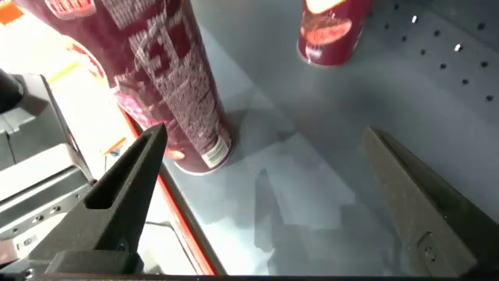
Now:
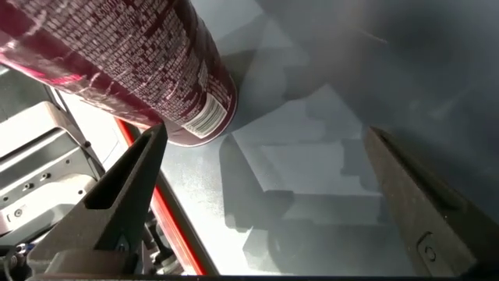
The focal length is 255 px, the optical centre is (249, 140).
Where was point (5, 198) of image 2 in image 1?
[15, 229]
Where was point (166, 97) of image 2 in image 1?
[199, 135]
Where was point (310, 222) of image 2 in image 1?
[286, 227]
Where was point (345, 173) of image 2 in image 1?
[310, 192]
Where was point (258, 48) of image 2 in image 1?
[250, 108]
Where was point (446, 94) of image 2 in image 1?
hidden
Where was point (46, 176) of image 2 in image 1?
[56, 208]
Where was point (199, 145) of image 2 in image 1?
[207, 174]
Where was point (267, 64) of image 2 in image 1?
[256, 119]
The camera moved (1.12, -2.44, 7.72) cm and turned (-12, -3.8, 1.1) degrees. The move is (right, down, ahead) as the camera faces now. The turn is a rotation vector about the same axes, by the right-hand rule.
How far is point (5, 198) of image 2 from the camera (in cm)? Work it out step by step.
Match in image 1: (15, 229)
Lens distortion: small
Corrected for the turn = (15, 229) rotated by (12, 3.8, -1.1) degrees = (56, 173)
Shift in x = 56 − 5 = 51 px
Pixels from centre = 56 − 249 = -193 px
Depth = (focal length × move right − pixels from centre × move ahead) / shift = (255 × 1.12 − (-193) × 7.72) / 51 = (285.6 − (-1489.96)) / 51 = 1775.56 / 51 = 34.8 cm
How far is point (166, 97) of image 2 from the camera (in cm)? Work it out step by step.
Match in image 1: (199, 135)
Lens distortion: small
Corrected for the turn = (199, 135) rotated by (12, 3.8, -1.1) degrees = (215, 82)
Shift in x = 215 − 166 = 49 px
Pixels from centre = 215 − 249 = -34 px
Depth = (focal length × move right − pixels from centre × move ahead) / shift = (255 × 1.12 − (-34) × 7.72) / 49 = (285.6 − (-262.48)) / 49 = 548.08 / 49 = 11.2 cm
